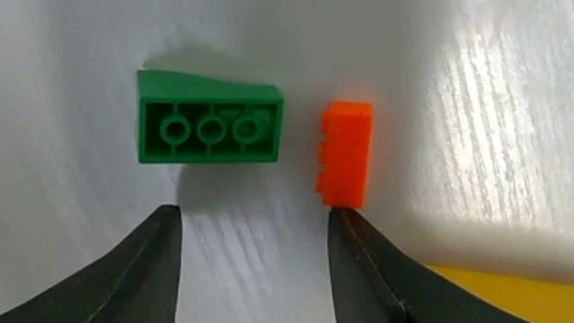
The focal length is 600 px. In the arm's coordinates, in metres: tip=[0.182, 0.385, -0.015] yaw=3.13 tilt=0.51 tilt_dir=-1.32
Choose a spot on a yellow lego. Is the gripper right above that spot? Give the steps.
Yellow lego: at (536, 294)
Spot straight below the gripper: (256, 211)
Error right in the picture ≈ 0.069 m
Error up in the picture ≈ -0.014 m
Picture right, in the arm's axes = (cos(yaw), sin(yaw)) = (cos(3.13), sin(3.13)) = (-1.000, 0.012)
Picture up, in the arm's axes = (-sin(yaw), cos(yaw)) = (-0.012, -1.000)
Move = error right × picture right + error up × picture up = 0.069 × (-1.000, 0.012) + (-0.014) × (-0.012, -1.000) = (-0.069, 0.015) m
Goal = tip + move = (0.182, 0.385) + (-0.069, 0.015) = (0.113, 0.400) m
Length of the move = √((-0.069)² + 0.015²) = 0.071 m
Lined up (within 0.02 m)? 0.071 ≥ 0.02, so no
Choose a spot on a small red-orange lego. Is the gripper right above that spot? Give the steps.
Small red-orange lego: at (346, 154)
Spot straight below the gripper: (256, 211)
Error right in the picture ≈ 0.022 m
Error up in the picture ≈ 0.018 m
Picture right, in the arm's axes = (cos(yaw), sin(yaw)) = (cos(3.13), sin(3.13)) = (-1.000, 0.012)
Picture up, in the arm's axes = (-sin(yaw), cos(yaw)) = (-0.012, -1.000)
Move = error right × picture right + error up × picture up = 0.022 × (-1.000, 0.012) + 0.018 × (-0.012, -1.000) = (-0.022, -0.018) m
Goal = tip + move = (0.182, 0.385) + (-0.022, -0.018) = (0.160, 0.367) m
Length of the move = √((-0.022)² + (-0.018)²) = 0.028 m
Lined up (within 0.02 m)? 0.028 ≥ 0.02, so no
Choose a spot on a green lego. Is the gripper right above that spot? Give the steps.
Green lego: at (210, 119)
Spot straight below the gripper: (256, 211)
Error right in the picture ≈ -0.007 m
Error up in the picture ≈ 0.028 m
Picture right, in the arm's axes = (cos(yaw), sin(yaw)) = (cos(3.13), sin(3.13)) = (-1.000, 0.012)
Picture up, in the arm's axes = (-sin(yaw), cos(yaw)) = (-0.012, -1.000)
Move = error right × picture right + error up × picture up = -0.007 × (-1.000, 0.012) + 0.028 × (-0.012, -1.000) = (0.007, -0.028) m
Goal = tip + move = (0.182, 0.385) + (0.007, -0.028) = (0.189, 0.357) m
Length of the move = √(0.007² + (-0.028)²) = 0.029 m
Lined up (within 0.02 m)? 0.029 ≥ 0.02, so no
